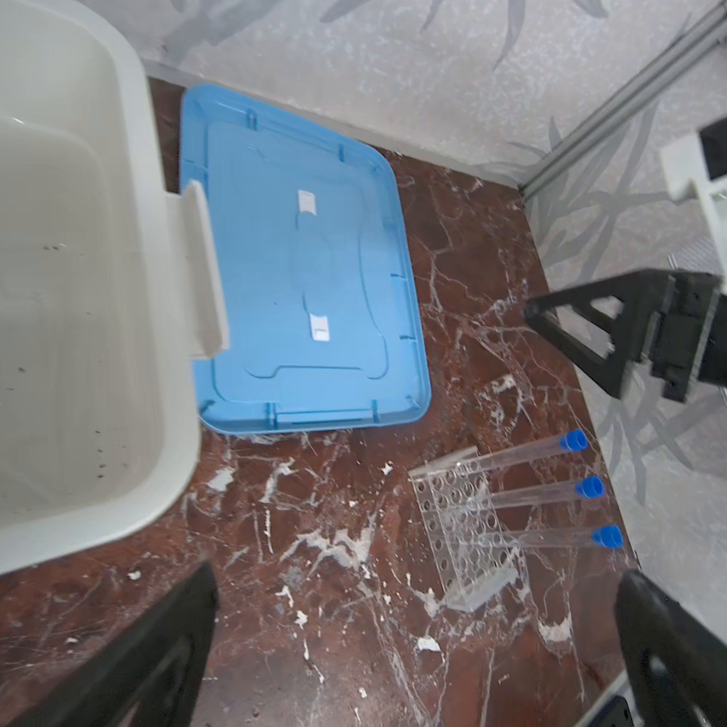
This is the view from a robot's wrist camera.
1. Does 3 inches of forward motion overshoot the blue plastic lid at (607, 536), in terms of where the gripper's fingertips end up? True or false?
False.
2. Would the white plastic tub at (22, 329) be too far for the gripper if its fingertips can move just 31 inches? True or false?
False.
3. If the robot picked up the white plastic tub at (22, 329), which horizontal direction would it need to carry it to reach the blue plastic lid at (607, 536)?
Right.
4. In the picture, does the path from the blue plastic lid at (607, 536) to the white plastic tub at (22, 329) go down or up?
Up.
